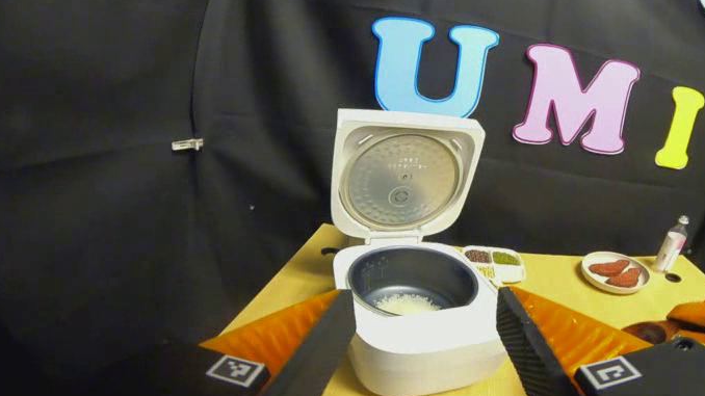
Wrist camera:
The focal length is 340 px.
The segment joining the white rice cooker seen at <421, 354> and the seasoning tray seen at <496, 263> has a length of 50.4 cm.
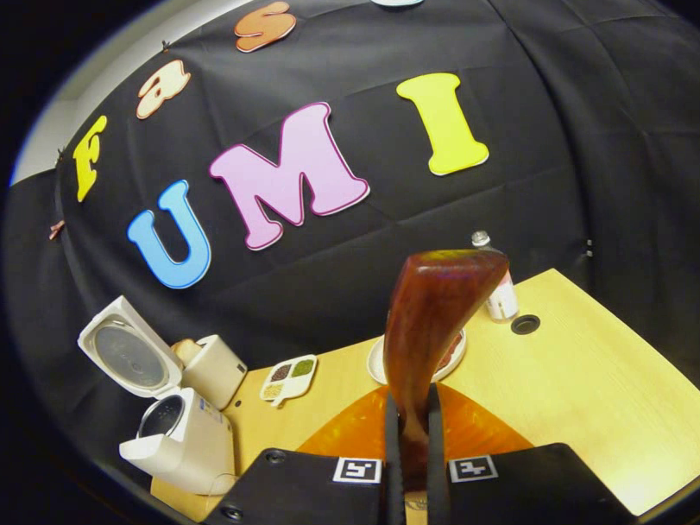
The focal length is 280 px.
The segment joining the point at <375, 310> and the point at <618, 319> has a length of 58.5 cm.
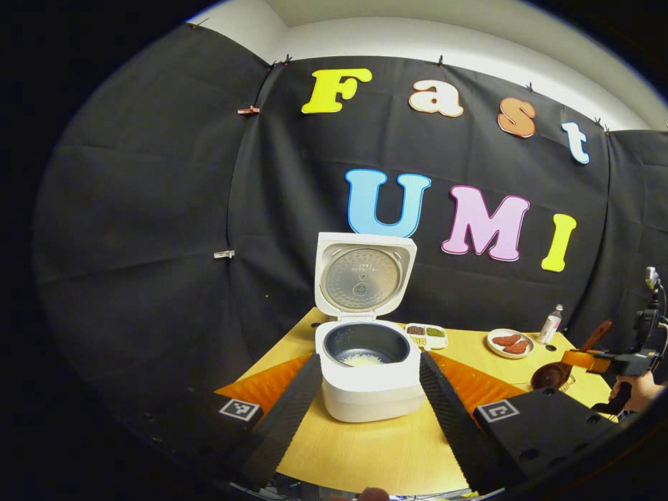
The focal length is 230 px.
The segment joining the point at <382, 335> and the rice cooker seen at <368, 370> has a length of 20.5 cm.
